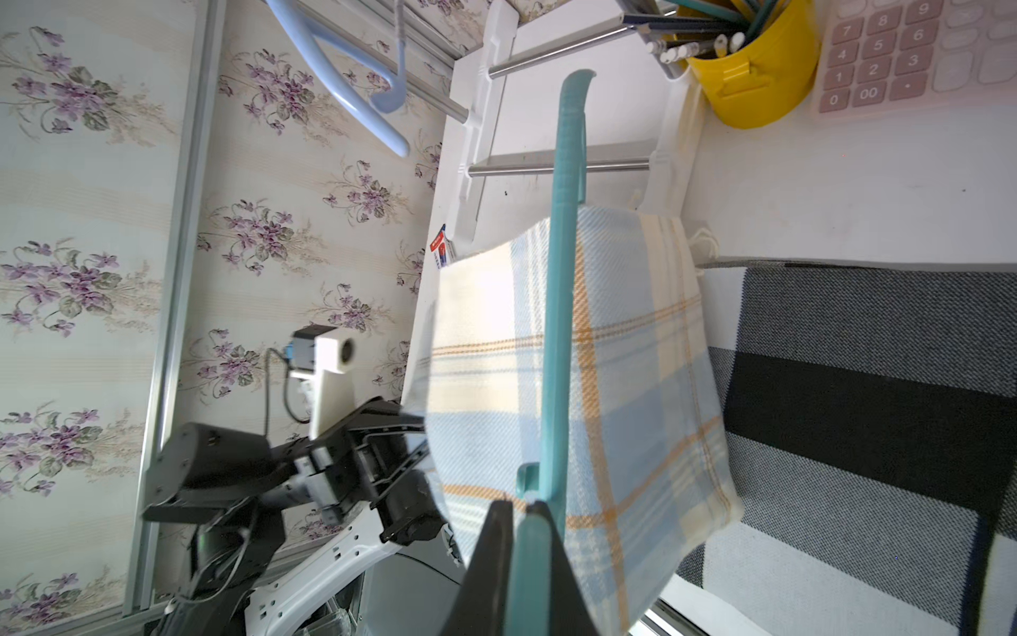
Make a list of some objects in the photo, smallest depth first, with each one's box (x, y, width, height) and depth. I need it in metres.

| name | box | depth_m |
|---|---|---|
| plaid cloth | [406, 207, 336, 429] | 0.249 |
| plaid cloth | [678, 264, 339, 372] | 0.278 |
| pencil | [637, 24, 92, 16] | 0.299 |
| yellow cup | [688, 0, 132, 129] | 0.306 |
| white metal drying rack | [411, 0, 295, 341] | 0.441 |

